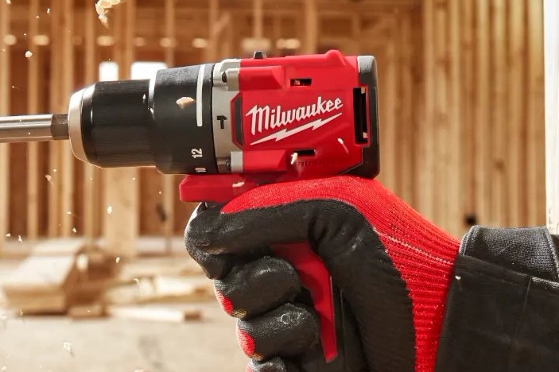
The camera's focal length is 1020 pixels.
The estimated depth of the red knit glove from the camera is 374 mm.
